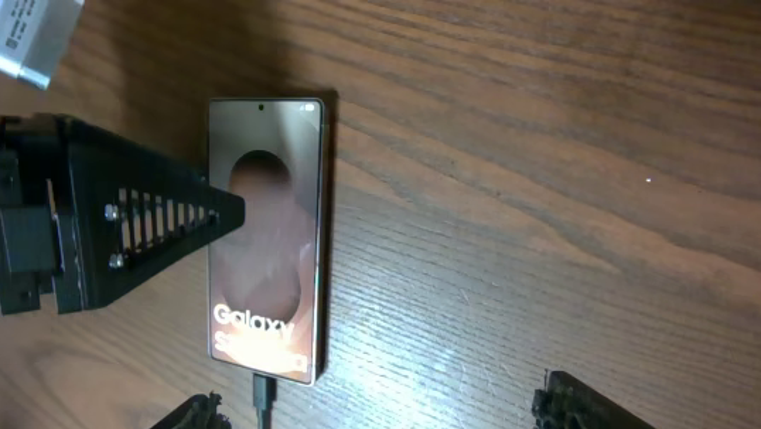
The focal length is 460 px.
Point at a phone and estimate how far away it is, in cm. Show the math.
Pixel: (265, 133)
Edge pixels: (267, 99), (267, 373)
Apparent size = 373 - 99 = 274 px
Physical size: about 15.7 cm
Depth = focal length * physical size / apparent size = 460 * 15.7 / 274 = 26.4 cm
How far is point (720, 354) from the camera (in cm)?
20.1
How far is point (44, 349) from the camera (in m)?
0.363
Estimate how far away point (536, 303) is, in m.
0.225
